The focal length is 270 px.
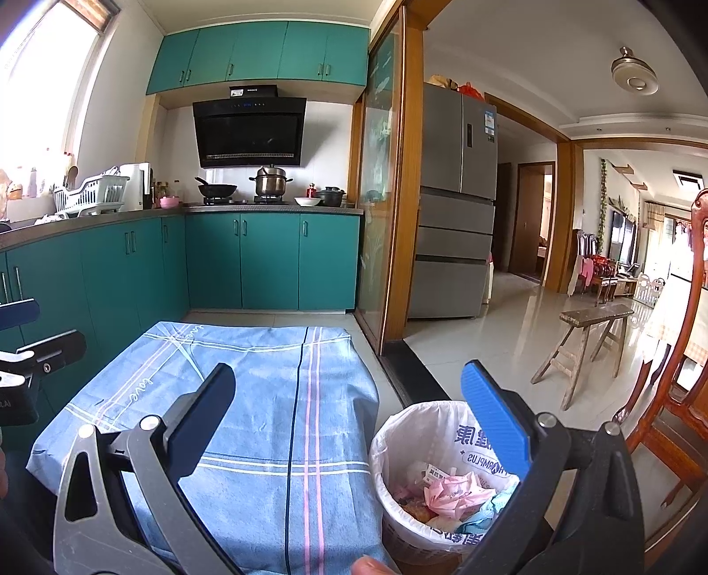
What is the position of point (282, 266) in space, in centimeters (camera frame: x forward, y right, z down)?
(188.6, -48.1, -14.0)

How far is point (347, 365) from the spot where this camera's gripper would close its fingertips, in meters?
0.38

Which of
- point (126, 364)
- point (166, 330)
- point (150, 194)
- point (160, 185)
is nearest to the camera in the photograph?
point (126, 364)

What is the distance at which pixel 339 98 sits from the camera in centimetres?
196.2

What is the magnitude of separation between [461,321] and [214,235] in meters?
1.99

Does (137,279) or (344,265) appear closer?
(137,279)

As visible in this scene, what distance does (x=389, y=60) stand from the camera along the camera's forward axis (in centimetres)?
127.0

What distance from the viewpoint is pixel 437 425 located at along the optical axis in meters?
0.43

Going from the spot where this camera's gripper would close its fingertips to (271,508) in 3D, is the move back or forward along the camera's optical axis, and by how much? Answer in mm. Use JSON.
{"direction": "forward", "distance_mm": 84}

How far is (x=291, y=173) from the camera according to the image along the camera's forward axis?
2173mm

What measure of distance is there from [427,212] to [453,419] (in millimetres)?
1608

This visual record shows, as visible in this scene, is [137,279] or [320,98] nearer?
[137,279]

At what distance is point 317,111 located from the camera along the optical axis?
2073 millimetres

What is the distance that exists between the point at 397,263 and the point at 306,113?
1660 millimetres

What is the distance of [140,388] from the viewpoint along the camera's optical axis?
35.6cm

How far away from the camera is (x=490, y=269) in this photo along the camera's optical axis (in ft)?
8.15

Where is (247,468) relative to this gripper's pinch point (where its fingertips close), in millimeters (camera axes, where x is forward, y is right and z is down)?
(134, -128, 187)

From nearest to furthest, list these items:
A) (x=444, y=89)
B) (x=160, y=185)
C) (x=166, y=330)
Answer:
(x=166, y=330), (x=444, y=89), (x=160, y=185)

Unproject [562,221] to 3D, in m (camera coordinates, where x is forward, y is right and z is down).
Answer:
(3.129, 3.209, -0.986)

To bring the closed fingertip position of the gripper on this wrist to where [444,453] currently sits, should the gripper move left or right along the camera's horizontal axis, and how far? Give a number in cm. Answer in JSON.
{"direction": "right", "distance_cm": 17.7}

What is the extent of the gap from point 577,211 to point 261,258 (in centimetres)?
431.5

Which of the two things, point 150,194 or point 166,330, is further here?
point 150,194

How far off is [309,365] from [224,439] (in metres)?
0.23

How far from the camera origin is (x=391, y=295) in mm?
1411

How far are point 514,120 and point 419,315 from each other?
3.10 metres

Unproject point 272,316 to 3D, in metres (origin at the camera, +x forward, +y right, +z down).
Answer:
(1.946, -0.572, 0.215)

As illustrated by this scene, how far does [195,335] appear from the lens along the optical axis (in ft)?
1.90
